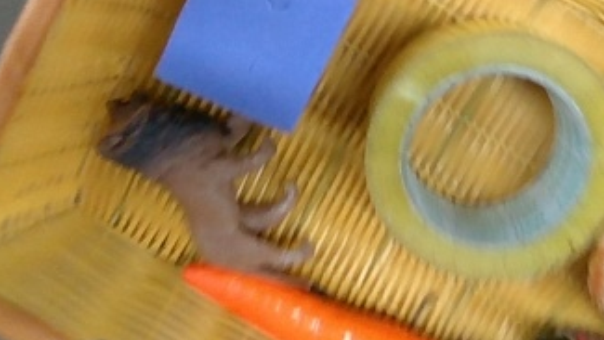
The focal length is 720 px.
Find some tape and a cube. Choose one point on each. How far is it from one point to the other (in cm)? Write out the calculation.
Tape: pixel (523, 235), depth: about 32.2 cm
Cube: pixel (262, 21), depth: about 27.9 cm
Gap across the image: about 14.3 cm
Depth gap = 32.2 - 27.9 = 4.3 cm
Distance = sqrt(gap across the image^2 + depth gap^2) = sqrt(14.3^2 + 4.3^2) = 14.9 cm
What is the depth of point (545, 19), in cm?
34.3
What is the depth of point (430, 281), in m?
0.366
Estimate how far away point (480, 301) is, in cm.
36.9
